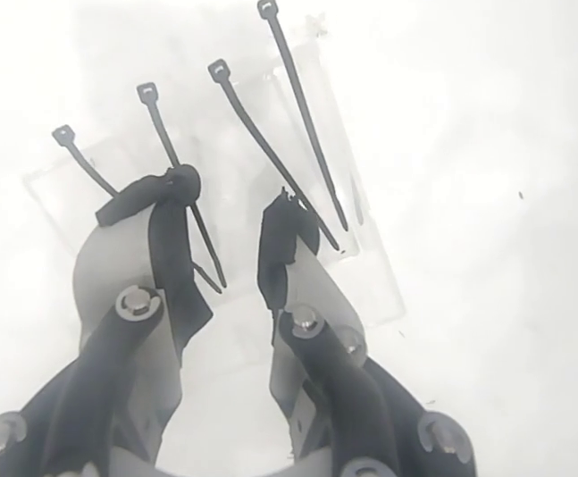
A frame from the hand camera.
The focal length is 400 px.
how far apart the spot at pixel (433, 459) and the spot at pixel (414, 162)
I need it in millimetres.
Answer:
119 mm.
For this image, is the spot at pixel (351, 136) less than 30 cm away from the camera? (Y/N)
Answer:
Y.
